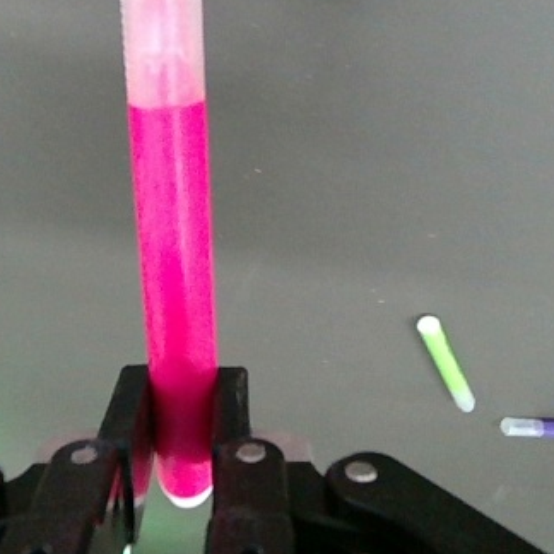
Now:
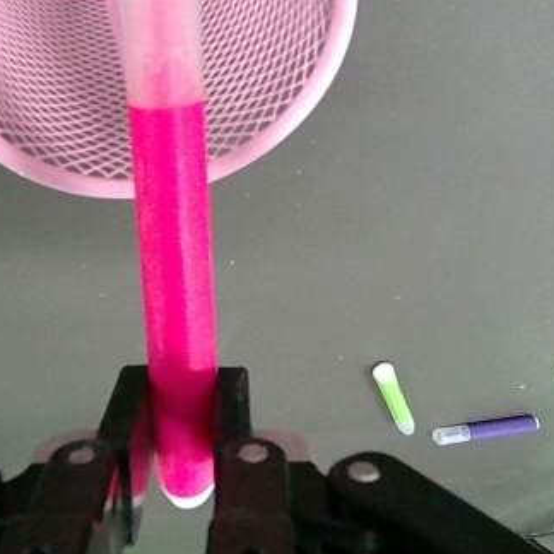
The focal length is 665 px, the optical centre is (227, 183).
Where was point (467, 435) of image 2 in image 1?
[540, 430]
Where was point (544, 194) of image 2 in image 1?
out of view
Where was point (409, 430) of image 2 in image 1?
[468, 406]
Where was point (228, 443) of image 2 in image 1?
on the gripper
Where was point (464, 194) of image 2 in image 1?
[484, 117]
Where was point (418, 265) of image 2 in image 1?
[448, 198]
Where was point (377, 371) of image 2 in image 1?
[421, 326]
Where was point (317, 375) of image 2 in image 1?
[358, 319]
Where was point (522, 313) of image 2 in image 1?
out of view
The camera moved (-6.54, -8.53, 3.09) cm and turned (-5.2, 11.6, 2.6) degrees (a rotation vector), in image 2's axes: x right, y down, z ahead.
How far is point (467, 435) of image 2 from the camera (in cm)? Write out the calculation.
In image 1: (540, 430)
Lens distortion: small
Corrected for the turn = (540, 430) rotated by (5.2, -11.6, -2.6) degrees = (390, 339)
Disparity in y = 339 - 435 = -96 px
Pixels from centre = 339 - 183 = 156 px
Depth = (focal length * move down - pixels from centre * move ahead) / disparity = (665 * (-8.53) - 156 * 3.09) / (-96) = (-5672.45 - 482.04) / (-96) = -6154.49 / (-96) = 64.1 cm
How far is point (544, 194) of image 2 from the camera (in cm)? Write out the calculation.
In image 1: out of view, so can't triangulate
Depth by eye: about 39.4 cm
